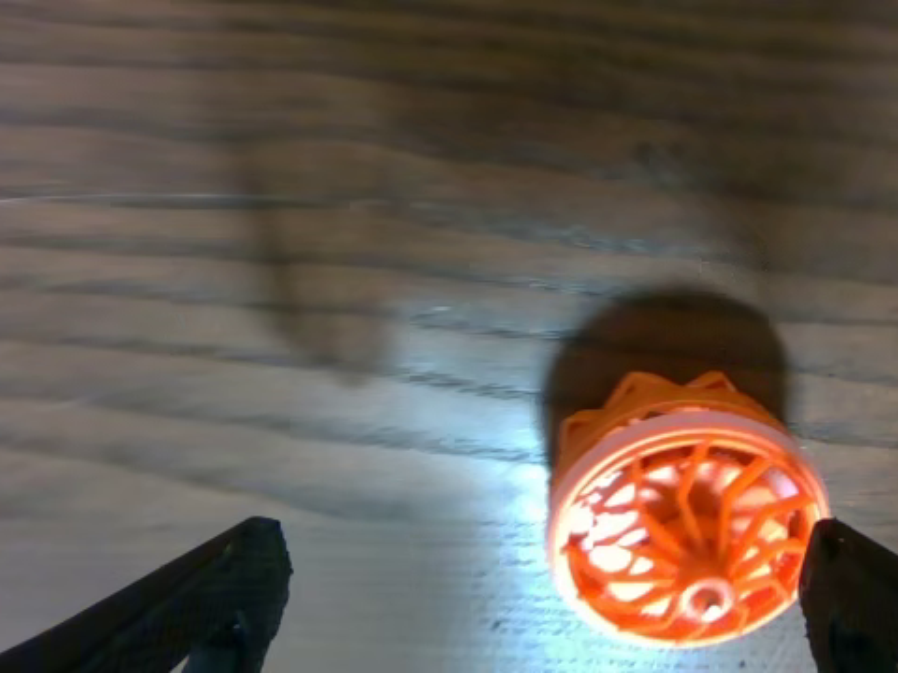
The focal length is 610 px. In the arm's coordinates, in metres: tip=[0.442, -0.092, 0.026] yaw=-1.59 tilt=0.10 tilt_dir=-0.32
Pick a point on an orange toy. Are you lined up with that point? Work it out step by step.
Orange toy: at (689, 505)
Going straight down, the gripper lands at: (525, 440)
Gap right in the image ≈ 0.028 m
Gap up in the image ≈ 0.002 m
Image right, in the arm's axes = (cos(yaw), sin(yaw)) = (cos(-1.59), sin(-1.59)) = (-0.019, -1.000)
Image up, in the arm's axes = (-sin(yaw), cos(yaw)) = (1.000, -0.019)
Move = gap right × image right + gap up × image up = 0.028 × (-0.019, -1.000) + 0.002 × (1.000, -0.019) = (0.001, -0.028) m
Goal = tip + move = (0.442, -0.092) + (0.001, -0.028) = (0.443, -0.120) m
Distance to move = √(0.001² + (-0.028)²) = 0.028 m
Lined up (within 0.02 m)? 0.028 ≥ 0.02, so no
